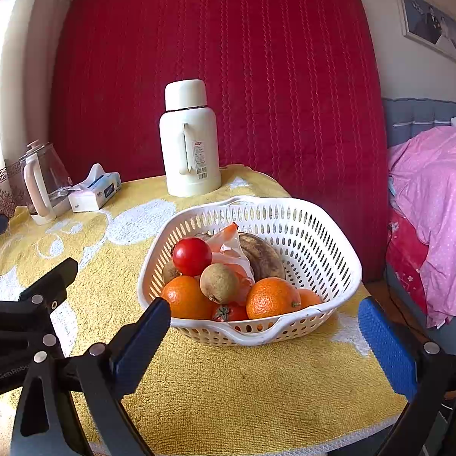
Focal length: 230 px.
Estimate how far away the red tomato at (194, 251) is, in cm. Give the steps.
Actual size: about 2.9 cm
Edges: (177, 269), (205, 241)
Size in pixels = sqrt((205 - 177)^2 + (269 - 241)^2) = 40 px
Distance = focal length * actual size / size in pixels = 230 * 2.9 / 40 = 16.7 cm
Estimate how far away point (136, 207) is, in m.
0.423
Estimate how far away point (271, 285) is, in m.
0.154
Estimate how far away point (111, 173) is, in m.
0.493
